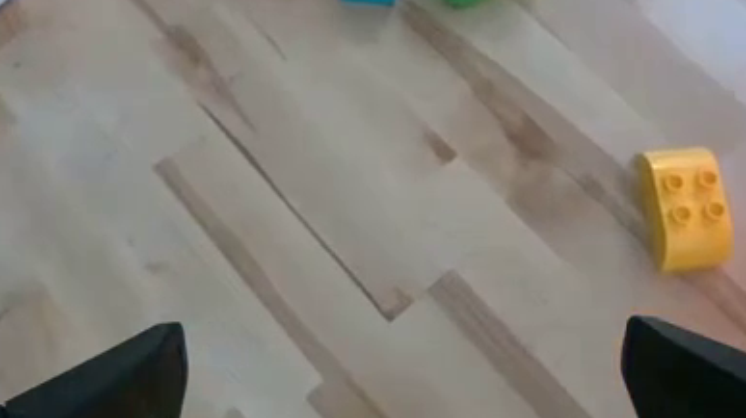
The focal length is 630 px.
[INFO] approx. length of the small yellow block located at [679, 172]: 5.9 centimetres
[INFO] the small yellow block located at [679, 172] observed depth: 30.6 centimetres
